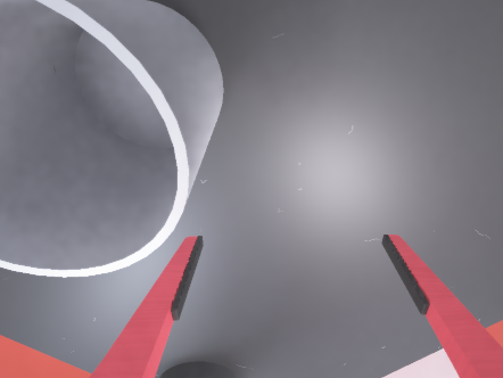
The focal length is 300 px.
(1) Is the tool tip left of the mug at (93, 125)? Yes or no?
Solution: no
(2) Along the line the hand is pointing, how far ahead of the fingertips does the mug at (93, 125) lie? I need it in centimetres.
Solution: roughly 7.3 centimetres
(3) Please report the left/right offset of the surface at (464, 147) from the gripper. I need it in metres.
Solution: right: 0.133 metres
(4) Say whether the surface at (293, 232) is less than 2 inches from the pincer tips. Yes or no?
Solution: no
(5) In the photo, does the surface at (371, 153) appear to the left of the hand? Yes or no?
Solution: no
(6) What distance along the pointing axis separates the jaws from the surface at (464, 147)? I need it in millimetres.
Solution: roughly 100 millimetres
